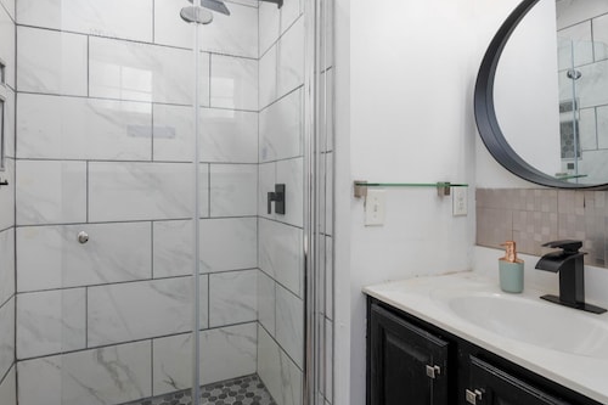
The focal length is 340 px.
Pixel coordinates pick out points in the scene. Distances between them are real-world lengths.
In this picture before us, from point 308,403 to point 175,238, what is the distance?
80 cm

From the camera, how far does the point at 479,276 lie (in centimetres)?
133

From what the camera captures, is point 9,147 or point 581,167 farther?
point 9,147

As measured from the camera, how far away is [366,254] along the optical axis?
1.19m

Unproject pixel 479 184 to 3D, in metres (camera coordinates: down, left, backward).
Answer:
(-0.08, -0.71, -1.39)

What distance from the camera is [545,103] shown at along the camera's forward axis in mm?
1205

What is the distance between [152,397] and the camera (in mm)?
1348

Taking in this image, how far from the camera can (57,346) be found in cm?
142

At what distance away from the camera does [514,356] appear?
727mm

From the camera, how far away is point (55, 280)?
142cm

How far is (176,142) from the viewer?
124 centimetres

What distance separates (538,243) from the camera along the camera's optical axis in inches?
47.1

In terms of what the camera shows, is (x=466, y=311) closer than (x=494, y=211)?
Yes

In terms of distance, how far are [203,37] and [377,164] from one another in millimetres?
798

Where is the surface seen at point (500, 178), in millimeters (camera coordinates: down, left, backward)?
(-96, -752, -1317)

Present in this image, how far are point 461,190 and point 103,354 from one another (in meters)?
1.57

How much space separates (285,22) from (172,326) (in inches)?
49.6

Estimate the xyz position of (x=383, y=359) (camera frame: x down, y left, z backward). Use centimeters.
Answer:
(49, -25, -110)

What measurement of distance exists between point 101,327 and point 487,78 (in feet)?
5.92

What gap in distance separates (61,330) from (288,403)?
0.99 m
